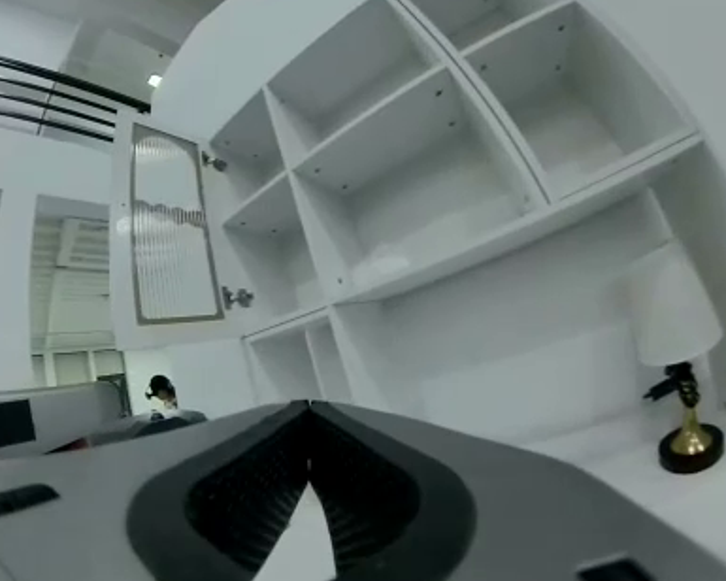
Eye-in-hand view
What's the camera depth reading for the point at (68,187)?
Answer: 44.2 inches
I'm trying to figure out how much farther back the point at (87,108) is than the point at (174,291). Any idea?
Answer: 38.0 inches
Compute the norm of the vector from the point at (536,72) to the point at (174,291).
Answer: 36.4 inches
If you stretched a string from the point at (68,187) straight to the point at (285,183), how long would it be?
Answer: 67.9 inches
Quick one: the point at (544,346) nearer the lens than the point at (223,95)?
Answer: yes
Range to the point at (536,72)?
Answer: 19.1 inches
Has the point at (285,183) got more than 10 inches of space between it and the camera?
Answer: yes
